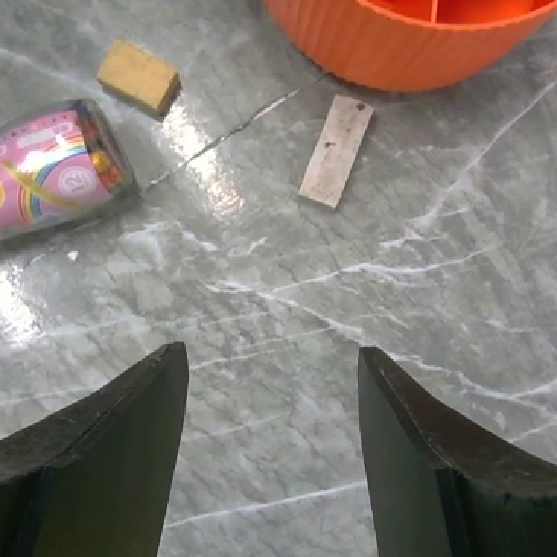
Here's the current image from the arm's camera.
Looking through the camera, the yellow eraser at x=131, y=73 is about 0.28 metres away.
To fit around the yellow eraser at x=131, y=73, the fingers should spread 0.02 metres.
